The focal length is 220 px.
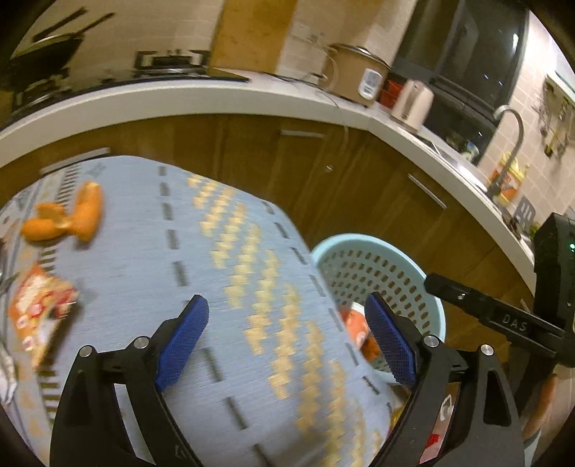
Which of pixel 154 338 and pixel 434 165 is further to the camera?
pixel 434 165

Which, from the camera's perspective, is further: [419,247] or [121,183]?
[419,247]

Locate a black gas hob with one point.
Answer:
(169, 63)

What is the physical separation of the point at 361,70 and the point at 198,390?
951mm

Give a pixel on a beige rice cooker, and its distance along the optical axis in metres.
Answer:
[354,74], 0.637 metres

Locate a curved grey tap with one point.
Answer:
[520, 129]

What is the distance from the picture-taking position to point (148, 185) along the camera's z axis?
9.12 inches

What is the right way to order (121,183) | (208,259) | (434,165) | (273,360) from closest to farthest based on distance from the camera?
(273,360) < (208,259) < (121,183) < (434,165)

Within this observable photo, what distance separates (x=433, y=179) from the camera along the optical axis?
0.492 m

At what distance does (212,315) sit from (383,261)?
36.1cm

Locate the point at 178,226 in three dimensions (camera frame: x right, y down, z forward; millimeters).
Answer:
(-112, -12, 207)

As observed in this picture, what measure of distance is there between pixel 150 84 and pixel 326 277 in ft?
1.614

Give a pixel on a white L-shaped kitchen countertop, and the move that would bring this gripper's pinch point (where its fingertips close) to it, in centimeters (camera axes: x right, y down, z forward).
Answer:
(201, 94), offset (-14.2, -27.2, 16.0)

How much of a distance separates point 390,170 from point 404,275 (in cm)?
35.3

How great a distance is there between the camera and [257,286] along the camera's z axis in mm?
191

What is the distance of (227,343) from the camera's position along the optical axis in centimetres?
14.8

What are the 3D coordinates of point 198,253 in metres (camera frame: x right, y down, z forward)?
(-0.083, 0.014, 0.194)

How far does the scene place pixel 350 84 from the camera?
0.669m

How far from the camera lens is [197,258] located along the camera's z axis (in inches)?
7.49

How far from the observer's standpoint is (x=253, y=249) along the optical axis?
0.219 meters

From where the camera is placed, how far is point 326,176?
0.697 m
